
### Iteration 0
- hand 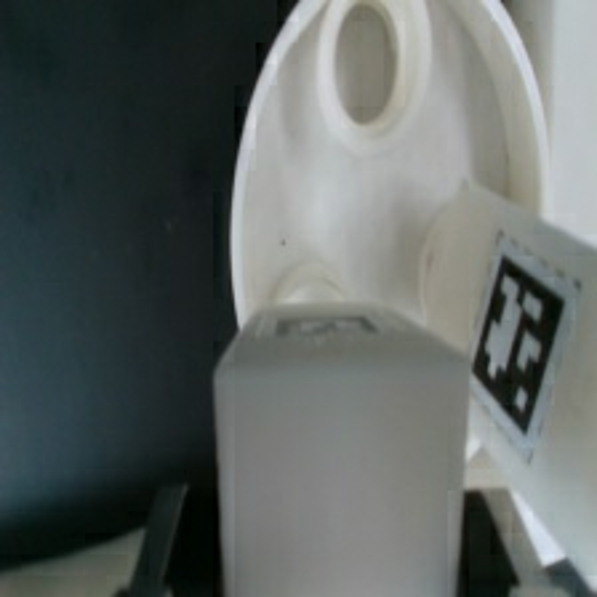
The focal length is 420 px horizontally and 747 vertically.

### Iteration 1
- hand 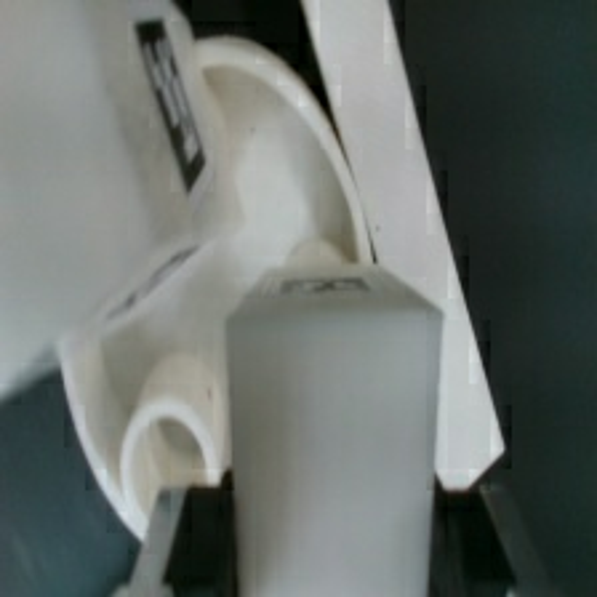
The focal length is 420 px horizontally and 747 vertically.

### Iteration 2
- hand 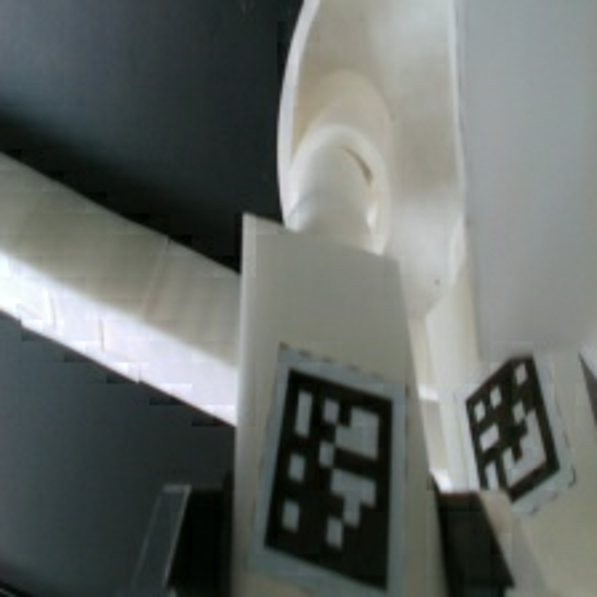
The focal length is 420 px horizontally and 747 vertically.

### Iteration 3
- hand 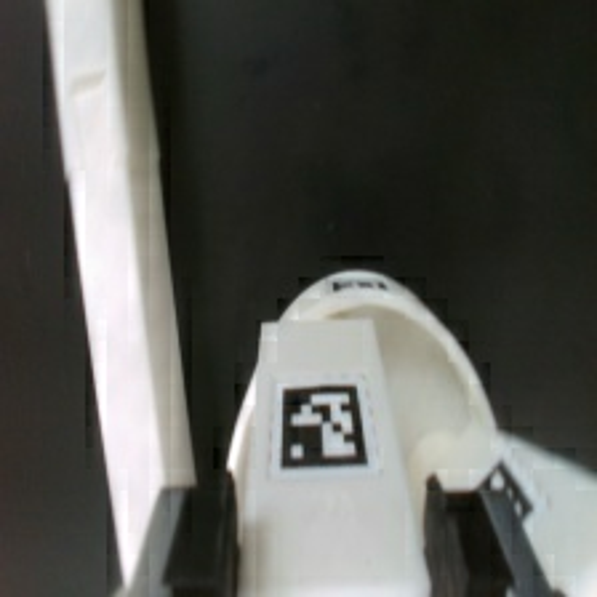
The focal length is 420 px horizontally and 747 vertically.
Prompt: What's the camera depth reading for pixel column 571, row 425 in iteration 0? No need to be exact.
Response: Its depth is about 87 millimetres.

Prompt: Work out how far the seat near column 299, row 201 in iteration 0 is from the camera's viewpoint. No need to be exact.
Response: 155 millimetres.

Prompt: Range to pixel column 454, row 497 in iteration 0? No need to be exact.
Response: Approximately 69 millimetres.

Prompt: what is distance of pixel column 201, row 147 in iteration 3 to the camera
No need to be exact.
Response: Pixel column 201, row 147 in iteration 3 sits about 174 millimetres away.

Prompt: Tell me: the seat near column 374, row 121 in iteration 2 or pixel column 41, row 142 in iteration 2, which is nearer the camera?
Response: The seat near column 374, row 121 in iteration 2, by the look of it.

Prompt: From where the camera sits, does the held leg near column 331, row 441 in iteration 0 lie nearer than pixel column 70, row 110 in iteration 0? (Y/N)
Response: Y

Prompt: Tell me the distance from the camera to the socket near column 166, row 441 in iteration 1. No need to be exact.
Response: The socket near column 166, row 441 in iteration 1 sits about 166 millimetres away.

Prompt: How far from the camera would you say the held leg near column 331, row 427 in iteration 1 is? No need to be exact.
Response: 73 millimetres or so.

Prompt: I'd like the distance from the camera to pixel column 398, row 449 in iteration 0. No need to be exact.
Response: I'd estimate 67 millimetres.

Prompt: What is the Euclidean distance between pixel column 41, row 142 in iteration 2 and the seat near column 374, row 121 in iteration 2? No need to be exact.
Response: About 141 millimetres, straight-line.

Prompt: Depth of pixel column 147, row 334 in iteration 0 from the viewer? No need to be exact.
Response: Somewhere near 163 millimetres.

